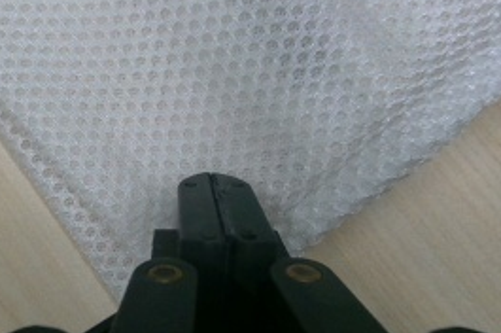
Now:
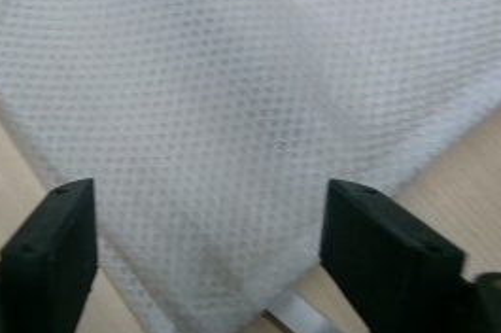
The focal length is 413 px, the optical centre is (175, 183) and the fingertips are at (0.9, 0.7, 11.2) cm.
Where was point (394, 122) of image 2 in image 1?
[453, 41]
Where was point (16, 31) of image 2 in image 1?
out of view
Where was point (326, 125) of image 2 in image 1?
[359, 46]
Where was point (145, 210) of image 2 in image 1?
[117, 157]
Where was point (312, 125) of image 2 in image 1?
[341, 46]
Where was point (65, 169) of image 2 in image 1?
[13, 103]
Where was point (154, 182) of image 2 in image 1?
[130, 121]
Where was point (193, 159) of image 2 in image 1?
[182, 92]
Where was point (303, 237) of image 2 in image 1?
[318, 194]
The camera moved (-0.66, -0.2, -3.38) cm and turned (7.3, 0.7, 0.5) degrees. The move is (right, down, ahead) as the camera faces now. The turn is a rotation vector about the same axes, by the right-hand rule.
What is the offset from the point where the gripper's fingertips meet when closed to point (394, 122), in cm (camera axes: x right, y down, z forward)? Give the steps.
Match in image 1: (453, 41)
Lens distortion: small
Without the rotation = (453, 41) rotated by (-7.3, -0.7, -0.5) degrees = (435, 96)
Parallax in x = 435 - 394 = 41 px
Pixels from centre = 435 - 175 = 260 px
Depth = (focal length · move right - pixels from centre · move ahead) / parallax = (413 · (-0.66) - 260 · (-3.38)) / 41 = (-272.58 - (-878.8)) / 41 = 606.22 / 41 = 14.8 cm
Right of the camera = (x - centre x) · depth / focal length = (394 - 175) · 14.8 / 413 = 7.8 cm
Down from the camera = (y - centre y) · depth / focal length = (122 - 183) · 14.8 / 413 = -2.2 cm
From the fingertips = (right, down, depth) - fingertips = (7.8, -2.2, 14.8) - (0.9, 0.7, 11.2) = (6.9, -2.9, 3.6) cm
Between the fingers? no
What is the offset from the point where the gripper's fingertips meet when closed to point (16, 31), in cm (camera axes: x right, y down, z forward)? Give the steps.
Match in image 1: out of view, so can't triangulate
Estimated depth ≈ 16.1 cm
Right of the camera = (x - centre x) · depth / focal length = (16 - 175) · 16.1 / 413 = -6.2 cm
Down from the camera = (y - centre y) · depth / focal length = (31 - 183) · 16.1 / 413 = -5.9 cm
From the fingertips = (right, down, depth) - fingertips = (-6.2, -5.9, 16.1) - (0.9, 0.7, 11.2) = (-7.1, -6.6, 4.9) cm
Between the fingers? no
